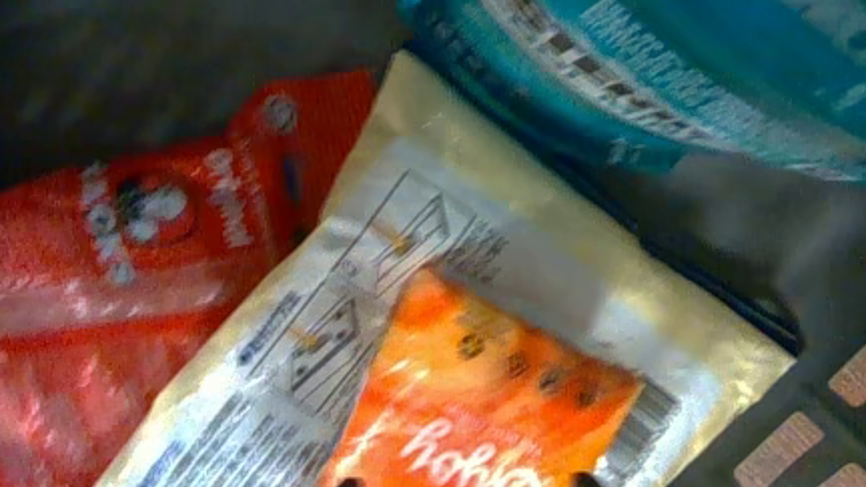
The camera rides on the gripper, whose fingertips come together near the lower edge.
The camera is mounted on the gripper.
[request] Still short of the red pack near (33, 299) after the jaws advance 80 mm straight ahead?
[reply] No.
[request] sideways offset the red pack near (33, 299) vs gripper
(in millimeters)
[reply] 102 to the left
